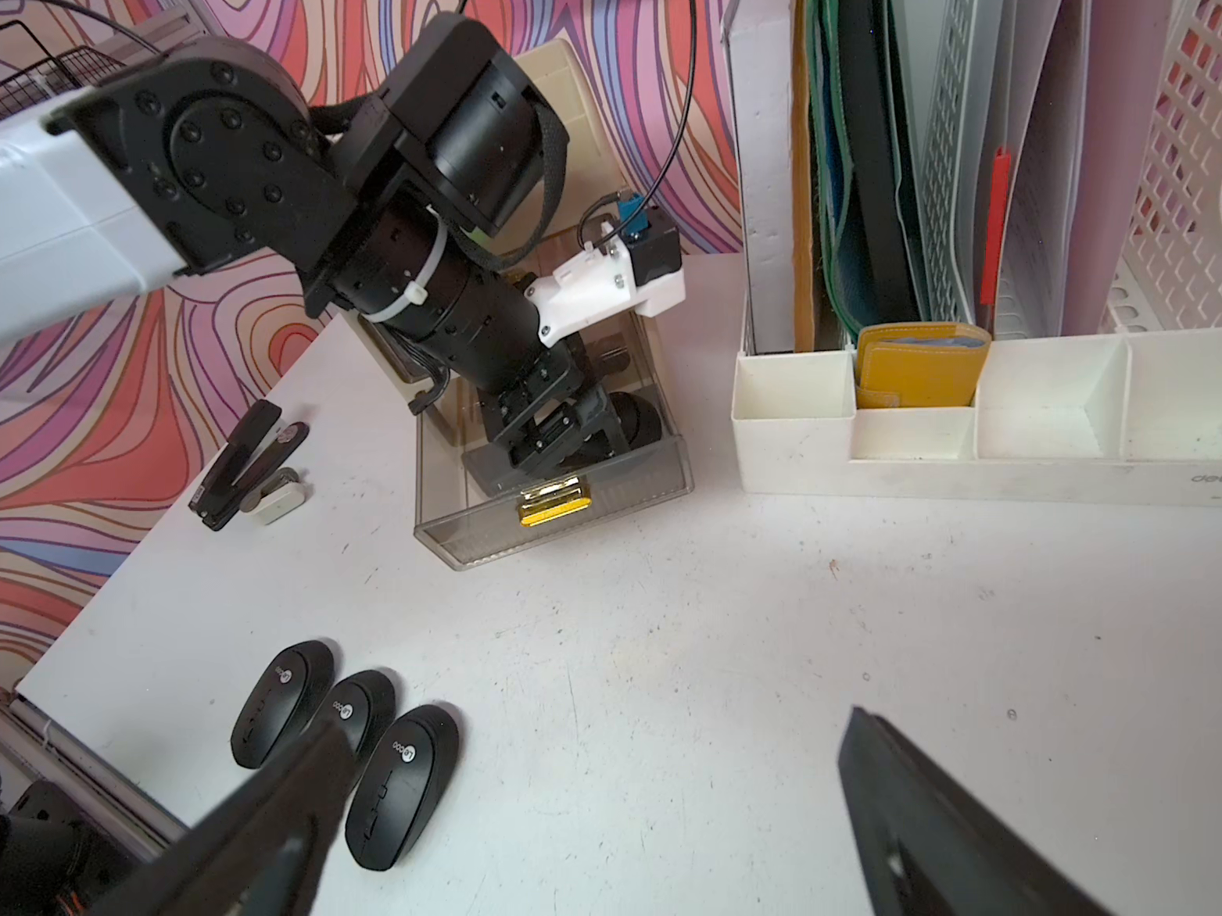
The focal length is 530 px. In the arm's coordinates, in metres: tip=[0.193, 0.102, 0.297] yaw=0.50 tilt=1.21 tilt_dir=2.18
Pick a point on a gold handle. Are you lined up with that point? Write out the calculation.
Gold handle: at (546, 503)
Going straight down, the gripper lands at: (735, 889)
Error right in the image ≈ -0.092 m
Error up in the image ≈ 0.189 m
Image right, in the arm's axes = (cos(yaw), sin(yaw)) = (cos(0.50), sin(0.50)) = (0.878, 0.479)
Image up, in the arm's axes = (-sin(yaw), cos(yaw)) = (-0.479, 0.878)
Move = error right × image right + error up × image up = -0.092 × (0.878, 0.479) + 0.189 × (-0.479, 0.878) = (-0.171, 0.122) m
Target = tip + move = (0.193, 0.102) + (-0.171, 0.122) = (0.022, 0.224) m
Length of the move = √((-0.171)² + 0.122²) = 0.210 m
Lined up (within 0.02 m)? 0.210 ≥ 0.02, so no
